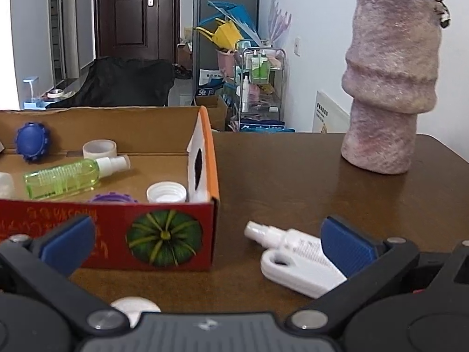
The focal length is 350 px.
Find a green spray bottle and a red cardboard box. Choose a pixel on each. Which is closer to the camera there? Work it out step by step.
Green spray bottle: pixel (68, 177), depth ≈ 36.0 cm
Red cardboard box: pixel (111, 236), depth ≈ 25.2 cm
Comparison: 25.2 < 36.0
Closer: red cardboard box
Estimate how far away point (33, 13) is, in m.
2.711
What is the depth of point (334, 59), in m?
1.263
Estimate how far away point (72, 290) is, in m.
0.064
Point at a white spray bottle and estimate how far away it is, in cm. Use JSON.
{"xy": [301, 242], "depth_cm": 27.0}
